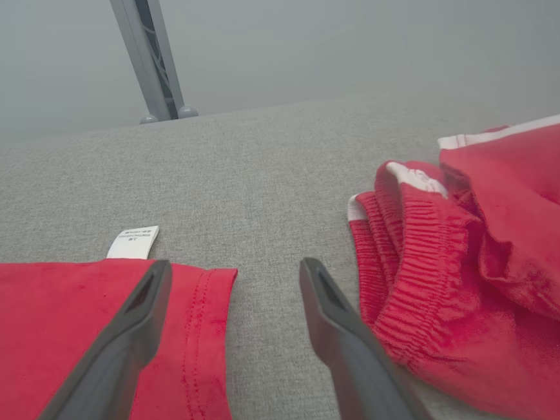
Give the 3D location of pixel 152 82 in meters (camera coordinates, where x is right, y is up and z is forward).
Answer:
(-0.238, 0.241, 0.573)

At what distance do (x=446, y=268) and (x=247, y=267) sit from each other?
10.0 cm

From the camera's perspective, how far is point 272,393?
14.2 cm

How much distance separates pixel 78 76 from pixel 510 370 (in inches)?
26.61

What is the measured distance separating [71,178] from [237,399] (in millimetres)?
231

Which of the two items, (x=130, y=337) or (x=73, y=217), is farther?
(x=73, y=217)

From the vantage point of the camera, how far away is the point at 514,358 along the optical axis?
0.435 feet

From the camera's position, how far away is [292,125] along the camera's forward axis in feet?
1.03

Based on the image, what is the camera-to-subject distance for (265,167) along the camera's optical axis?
0.855 ft

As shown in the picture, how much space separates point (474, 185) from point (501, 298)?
53 millimetres

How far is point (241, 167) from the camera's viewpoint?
260 mm

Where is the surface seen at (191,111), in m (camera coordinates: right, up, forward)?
(-0.179, 0.200, 0.634)

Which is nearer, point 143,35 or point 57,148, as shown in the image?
point 57,148

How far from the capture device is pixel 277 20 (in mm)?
549

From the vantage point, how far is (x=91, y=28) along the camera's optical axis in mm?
488

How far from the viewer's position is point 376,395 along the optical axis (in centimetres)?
6.5

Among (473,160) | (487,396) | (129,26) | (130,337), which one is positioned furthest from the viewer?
(129,26)
